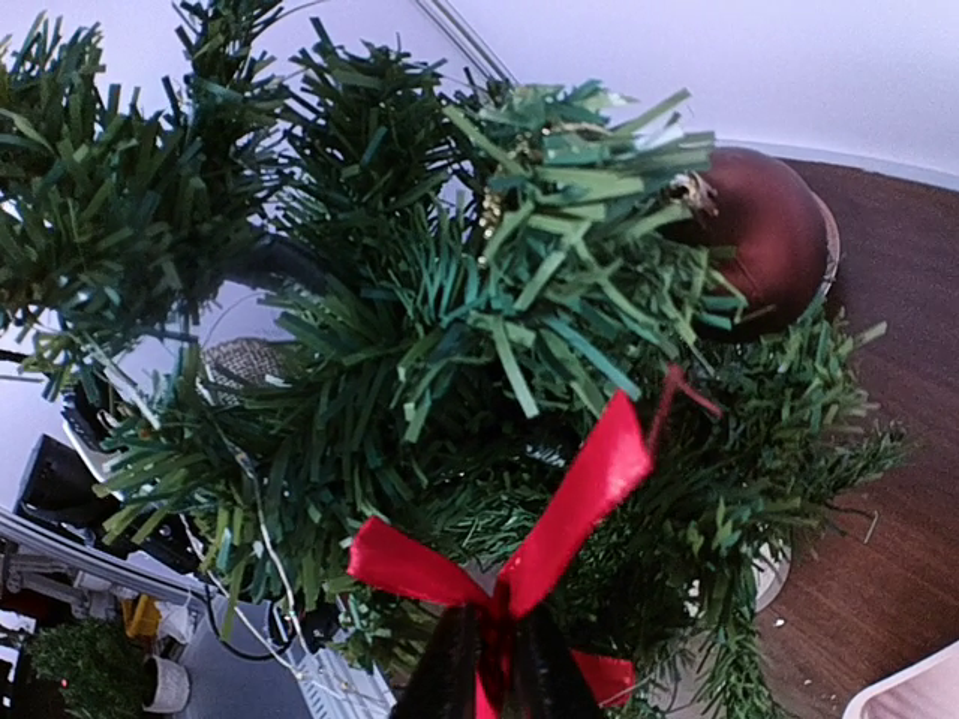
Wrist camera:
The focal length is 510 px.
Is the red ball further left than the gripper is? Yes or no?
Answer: No.
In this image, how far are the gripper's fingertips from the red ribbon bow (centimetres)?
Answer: 2.8 cm.
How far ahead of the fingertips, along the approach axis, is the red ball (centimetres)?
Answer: 3.4 cm.
